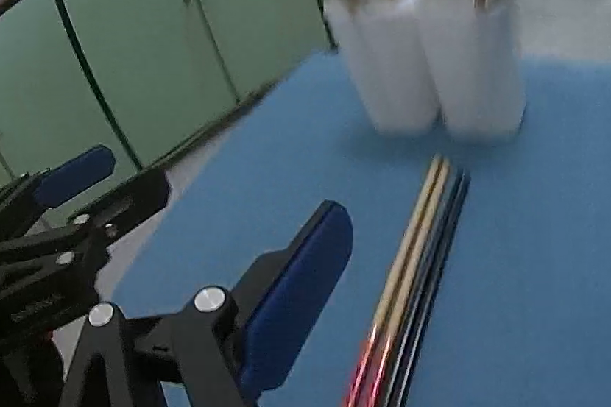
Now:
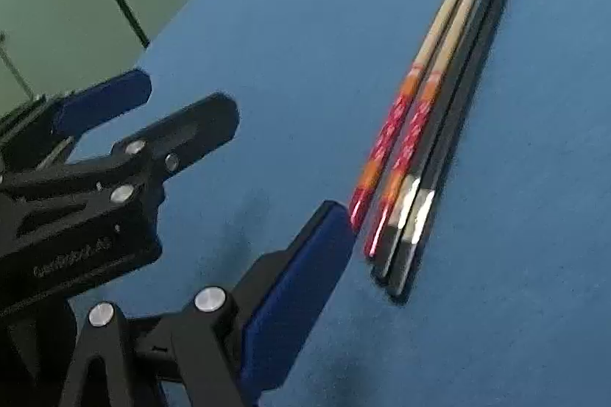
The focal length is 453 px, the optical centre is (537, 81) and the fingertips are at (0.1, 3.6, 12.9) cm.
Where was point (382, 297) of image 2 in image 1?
out of view
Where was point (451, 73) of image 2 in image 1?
[401, 334]
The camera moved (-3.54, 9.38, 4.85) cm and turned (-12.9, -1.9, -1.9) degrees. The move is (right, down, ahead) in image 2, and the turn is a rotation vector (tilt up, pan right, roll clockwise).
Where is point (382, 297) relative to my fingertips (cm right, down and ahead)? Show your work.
Same point in image 1: out of view, so can't triangulate
Depth by eye ≈ 13.3 cm
Right of the camera ≈ -5.2 cm
Down from the camera ≈ 7.2 cm
From the fingertips = (right, down, depth) - fingertips = (-5.2, 7.2, 13.3) - (0.1, 3.6, 12.9) = (-5.3, 3.6, 0.4) cm
Between the fingers? no
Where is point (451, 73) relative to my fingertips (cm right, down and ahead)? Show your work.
Same point in image 1: (401, 334)
Lens distortion: too large to triangulate
Depth by eye ≈ 19.9 cm
Right of the camera = (x - centre x) * depth / focal length = (451 - 537) * 19.9 / 453 = -3.8 cm
Down from the camera = (y - centre y) * depth / focal length = (73 - 81) * 19.9 / 453 = -0.4 cm
From the fingertips = (right, down, depth) - fingertips = (-3.8, -0.4, 19.9) - (0.1, 3.6, 12.9) = (-3.9, -4.0, 7.0) cm
Between the fingers? no
